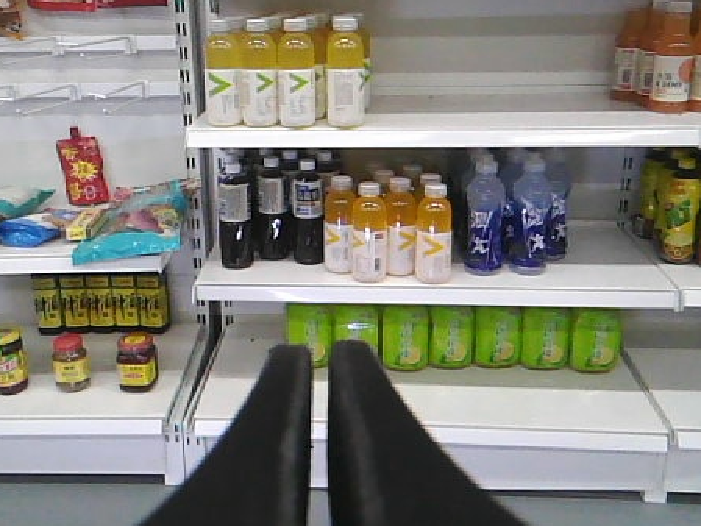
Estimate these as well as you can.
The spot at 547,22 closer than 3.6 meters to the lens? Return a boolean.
True
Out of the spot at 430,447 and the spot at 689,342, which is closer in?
The spot at 430,447.
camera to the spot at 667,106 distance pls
Approx. 1.42 meters.
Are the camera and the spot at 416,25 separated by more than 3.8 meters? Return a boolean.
False
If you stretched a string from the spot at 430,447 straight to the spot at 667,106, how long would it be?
Approx. 1.48 meters.
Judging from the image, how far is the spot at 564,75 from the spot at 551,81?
Approx. 0.03 meters.
